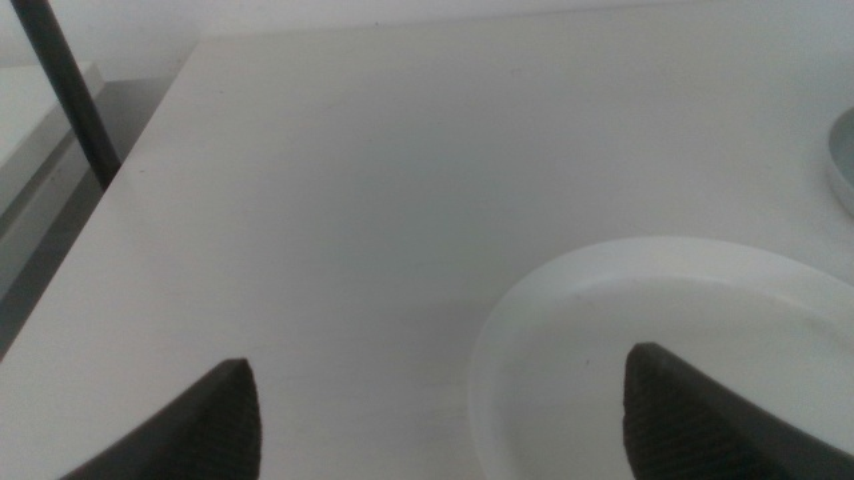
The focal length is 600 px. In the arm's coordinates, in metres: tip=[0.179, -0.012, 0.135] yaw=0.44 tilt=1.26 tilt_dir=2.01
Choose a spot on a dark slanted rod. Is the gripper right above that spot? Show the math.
Dark slanted rod: pixel (60, 87)
Where the gripper would land: below the picture
Offset right in the picture ~ -0.225 m
Offset up in the picture ~ 0.278 m
Picture right, in the arm's axes = (cos(yaw), sin(yaw)) = (cos(0.44), sin(0.44)) = (0.905, 0.426)
Picture up, in the arm's axes = (-sin(yaw), cos(yaw)) = (-0.426, 0.905)
Move = offset right * picture right + offset up * picture up = -0.225 * (0.905, 0.426) + 0.278 * (-0.426, 0.905) = (-0.322, 0.156) m
Goal = tip + move = (0.179, -0.012) + (-0.322, 0.156) = (-0.143, 0.144) m
Length of the move = sqrt((-0.322)**2 + 0.156**2) = 0.358 m
Lined up (within 0.02 m)? 0.358 >= 0.02, so no
